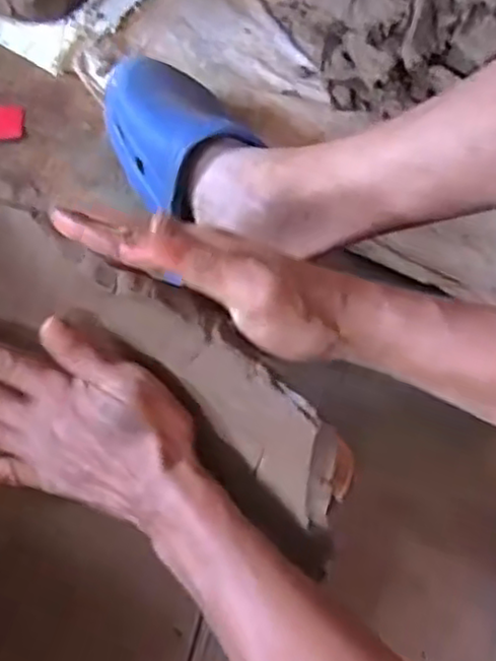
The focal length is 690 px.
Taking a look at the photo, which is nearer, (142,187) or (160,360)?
(160,360)

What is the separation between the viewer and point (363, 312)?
37.0cm

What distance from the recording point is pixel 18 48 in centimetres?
67.8

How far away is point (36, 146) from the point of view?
623mm

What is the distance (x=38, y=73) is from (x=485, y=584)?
0.588m

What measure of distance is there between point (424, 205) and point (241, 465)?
0.674ft

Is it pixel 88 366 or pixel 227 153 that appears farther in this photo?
pixel 227 153

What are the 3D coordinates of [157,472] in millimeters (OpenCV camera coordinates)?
(-54, 80, 412)

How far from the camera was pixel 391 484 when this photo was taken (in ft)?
1.782

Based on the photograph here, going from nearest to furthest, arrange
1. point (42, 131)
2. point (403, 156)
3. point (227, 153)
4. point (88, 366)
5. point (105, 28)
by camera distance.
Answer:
point (88, 366) < point (403, 156) < point (227, 153) < point (42, 131) < point (105, 28)

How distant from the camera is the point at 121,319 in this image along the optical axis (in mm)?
408

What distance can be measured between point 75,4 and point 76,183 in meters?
0.236

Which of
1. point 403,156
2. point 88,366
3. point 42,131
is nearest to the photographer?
point 88,366

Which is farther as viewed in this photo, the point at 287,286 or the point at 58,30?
the point at 58,30

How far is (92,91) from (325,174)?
29.3cm

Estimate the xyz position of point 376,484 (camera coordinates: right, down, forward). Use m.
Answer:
(0.090, 0.108, 0.544)

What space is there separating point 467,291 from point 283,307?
32.6 centimetres

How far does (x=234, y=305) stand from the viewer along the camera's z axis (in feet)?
1.127

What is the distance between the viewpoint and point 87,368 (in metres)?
0.405

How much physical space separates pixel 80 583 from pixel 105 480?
79 mm

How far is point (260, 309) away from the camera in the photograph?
0.342 metres

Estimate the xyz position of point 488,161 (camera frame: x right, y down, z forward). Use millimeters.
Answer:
(146, -106, 439)

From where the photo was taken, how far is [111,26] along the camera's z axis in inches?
27.48
